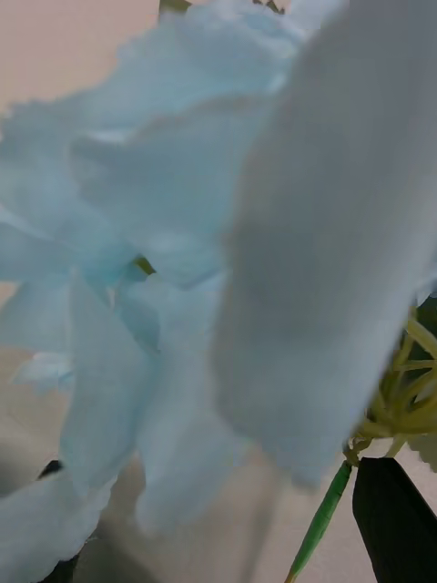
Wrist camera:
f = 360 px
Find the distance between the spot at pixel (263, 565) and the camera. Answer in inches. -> 4.9 in
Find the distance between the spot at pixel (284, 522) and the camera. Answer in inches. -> 4.8 in
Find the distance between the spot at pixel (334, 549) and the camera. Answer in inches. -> 4.9 in
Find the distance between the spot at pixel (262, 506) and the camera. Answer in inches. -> 4.8 in
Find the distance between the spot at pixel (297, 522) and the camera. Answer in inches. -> 4.8 in
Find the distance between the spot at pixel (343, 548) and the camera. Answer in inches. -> 4.9 in
